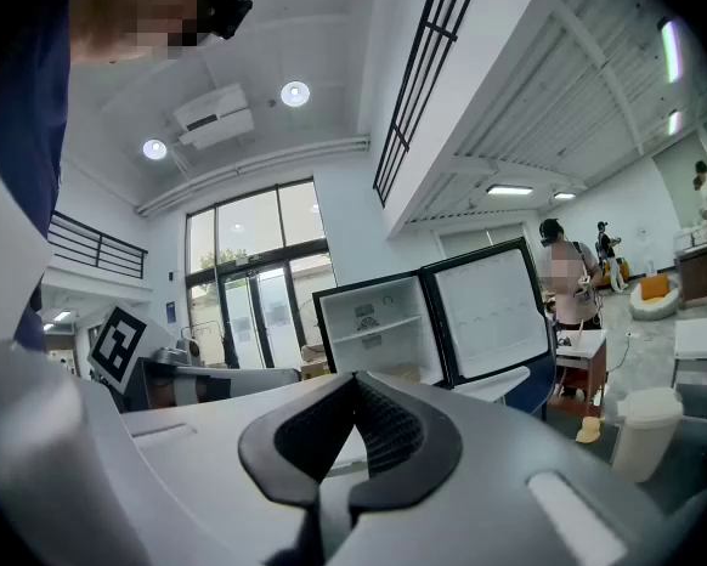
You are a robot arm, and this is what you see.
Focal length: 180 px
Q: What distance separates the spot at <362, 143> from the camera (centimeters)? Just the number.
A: 371.4
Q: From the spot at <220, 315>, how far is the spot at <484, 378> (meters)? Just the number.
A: 4.561
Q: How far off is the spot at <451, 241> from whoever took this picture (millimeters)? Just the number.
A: 4004
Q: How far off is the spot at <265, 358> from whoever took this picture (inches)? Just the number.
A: 137.9
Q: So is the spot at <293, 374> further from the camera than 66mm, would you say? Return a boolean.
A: True
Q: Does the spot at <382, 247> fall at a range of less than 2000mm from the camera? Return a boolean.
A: False
